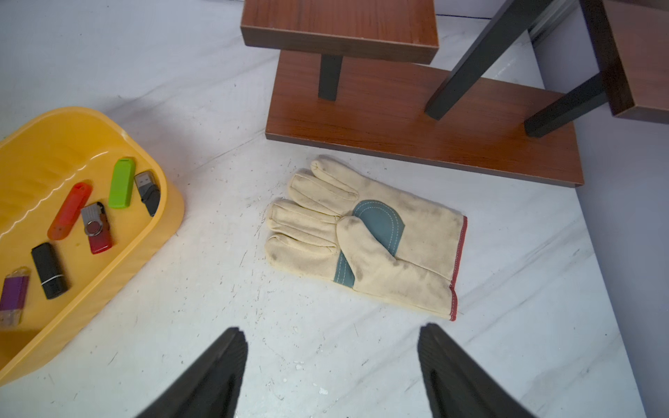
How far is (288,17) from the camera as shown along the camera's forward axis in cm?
17.4

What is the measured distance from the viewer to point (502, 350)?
0.29 meters

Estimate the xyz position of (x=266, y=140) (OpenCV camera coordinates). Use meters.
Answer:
(-0.089, -0.083, 0.324)

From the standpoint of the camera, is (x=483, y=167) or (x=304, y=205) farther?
(x=483, y=167)

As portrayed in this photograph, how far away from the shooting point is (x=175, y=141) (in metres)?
0.31

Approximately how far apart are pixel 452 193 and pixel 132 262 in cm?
39.1

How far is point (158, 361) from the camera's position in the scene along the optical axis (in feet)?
0.81

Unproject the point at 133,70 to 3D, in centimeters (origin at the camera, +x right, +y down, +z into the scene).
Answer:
(-27.7, -17.7, 33.0)

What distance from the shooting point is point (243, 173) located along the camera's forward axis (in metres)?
0.31

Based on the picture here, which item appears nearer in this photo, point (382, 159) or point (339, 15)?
point (339, 15)

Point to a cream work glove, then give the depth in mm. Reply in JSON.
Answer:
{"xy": [369, 231], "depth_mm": 298}

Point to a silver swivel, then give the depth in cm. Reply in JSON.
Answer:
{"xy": [95, 228], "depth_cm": 26.0}

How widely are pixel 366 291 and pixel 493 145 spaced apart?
0.27m

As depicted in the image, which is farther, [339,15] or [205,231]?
[205,231]

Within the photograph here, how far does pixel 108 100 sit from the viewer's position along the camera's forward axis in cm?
31.5

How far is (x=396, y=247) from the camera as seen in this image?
298 mm

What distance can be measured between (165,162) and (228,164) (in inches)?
3.09

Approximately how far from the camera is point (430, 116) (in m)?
0.34

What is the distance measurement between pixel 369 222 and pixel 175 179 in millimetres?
254

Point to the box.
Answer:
(39,144)
